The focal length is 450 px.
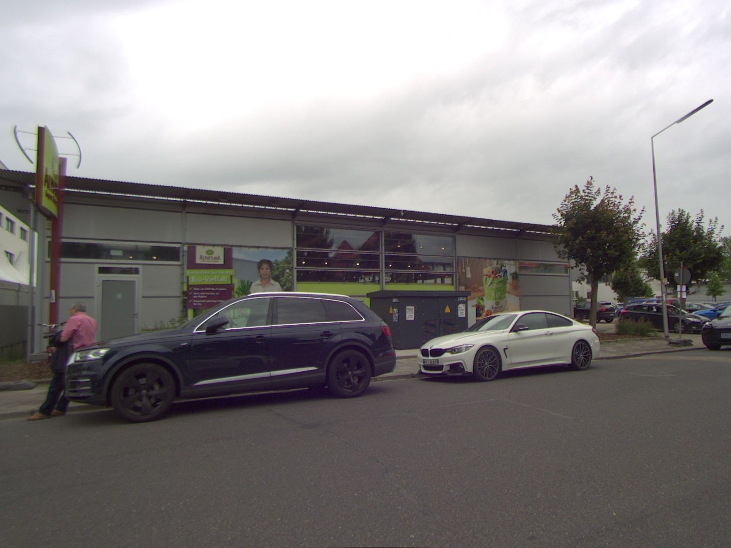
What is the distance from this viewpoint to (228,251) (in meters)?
15.8

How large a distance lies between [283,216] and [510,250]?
11.3m

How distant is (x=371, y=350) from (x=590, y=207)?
582 inches

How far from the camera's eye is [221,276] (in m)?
15.6

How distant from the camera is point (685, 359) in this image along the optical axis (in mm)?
10175

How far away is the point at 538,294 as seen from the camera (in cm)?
2245

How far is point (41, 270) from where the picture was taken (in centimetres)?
1349

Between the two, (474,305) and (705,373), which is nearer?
(705,373)

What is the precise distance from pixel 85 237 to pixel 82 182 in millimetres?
1555

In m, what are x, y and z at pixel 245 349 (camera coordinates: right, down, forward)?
(-1.77, 1.07, 6.71)

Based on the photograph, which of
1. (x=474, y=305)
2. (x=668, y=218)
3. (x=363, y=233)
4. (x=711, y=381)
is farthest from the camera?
(x=668, y=218)

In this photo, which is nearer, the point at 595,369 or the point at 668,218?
the point at 595,369

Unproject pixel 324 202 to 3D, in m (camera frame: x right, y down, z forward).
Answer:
(-1.49, -2.49, 16.56)

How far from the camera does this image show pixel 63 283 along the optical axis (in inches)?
539

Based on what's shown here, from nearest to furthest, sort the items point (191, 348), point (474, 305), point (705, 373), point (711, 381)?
point (191, 348) < point (711, 381) < point (705, 373) < point (474, 305)

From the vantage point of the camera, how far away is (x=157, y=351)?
20.3 feet

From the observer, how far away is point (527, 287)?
2218 centimetres

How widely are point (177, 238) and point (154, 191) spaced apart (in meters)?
1.57

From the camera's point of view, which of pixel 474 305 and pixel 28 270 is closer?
pixel 28 270

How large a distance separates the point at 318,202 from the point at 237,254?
3357mm

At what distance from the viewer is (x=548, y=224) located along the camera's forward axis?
64.3ft

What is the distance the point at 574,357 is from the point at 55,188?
13.4 metres

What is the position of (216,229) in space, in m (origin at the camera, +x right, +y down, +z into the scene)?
(-5.10, -1.46, 15.71)
